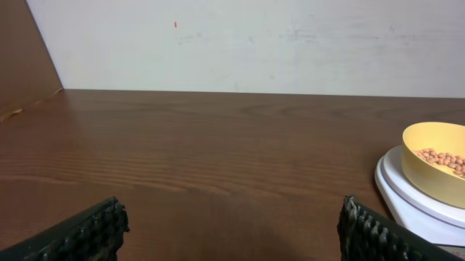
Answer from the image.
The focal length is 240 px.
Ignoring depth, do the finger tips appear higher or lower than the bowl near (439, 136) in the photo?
lower
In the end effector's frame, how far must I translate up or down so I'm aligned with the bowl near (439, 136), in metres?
down by 0.070
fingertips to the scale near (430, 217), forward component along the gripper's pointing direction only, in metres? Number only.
0.116
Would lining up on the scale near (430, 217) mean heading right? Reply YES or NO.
YES
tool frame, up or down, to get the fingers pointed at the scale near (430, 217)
down
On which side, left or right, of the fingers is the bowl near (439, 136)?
right
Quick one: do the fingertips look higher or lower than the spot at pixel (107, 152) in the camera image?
lower
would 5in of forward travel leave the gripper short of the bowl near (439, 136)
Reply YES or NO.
YES
